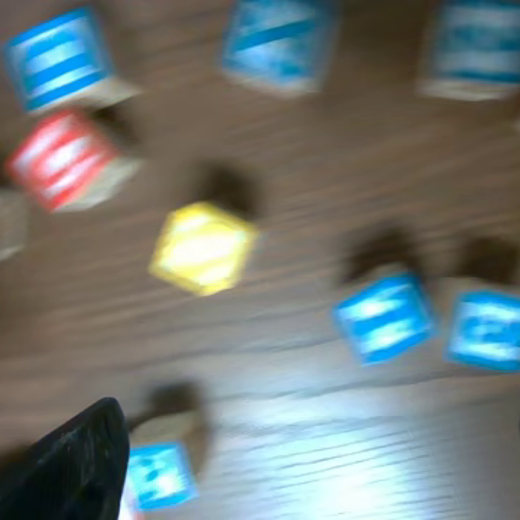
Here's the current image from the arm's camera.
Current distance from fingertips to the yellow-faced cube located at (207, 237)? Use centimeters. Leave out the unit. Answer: 11.8
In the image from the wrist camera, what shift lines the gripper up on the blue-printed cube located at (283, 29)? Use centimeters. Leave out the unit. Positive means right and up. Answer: -1.1, 7.6
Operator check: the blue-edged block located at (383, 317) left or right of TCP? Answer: right
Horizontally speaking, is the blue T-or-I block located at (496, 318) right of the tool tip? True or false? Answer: True
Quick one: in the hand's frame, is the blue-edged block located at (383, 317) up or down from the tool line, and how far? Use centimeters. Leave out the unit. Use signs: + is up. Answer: -3.2
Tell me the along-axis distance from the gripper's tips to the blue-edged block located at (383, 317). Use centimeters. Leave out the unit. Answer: 9.5
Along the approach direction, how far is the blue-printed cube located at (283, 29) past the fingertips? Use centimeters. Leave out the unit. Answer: 13.0
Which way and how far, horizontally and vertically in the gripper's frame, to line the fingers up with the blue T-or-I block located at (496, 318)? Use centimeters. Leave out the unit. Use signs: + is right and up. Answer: 7.5, -3.0
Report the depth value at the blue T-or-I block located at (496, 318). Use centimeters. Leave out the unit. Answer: 19.0
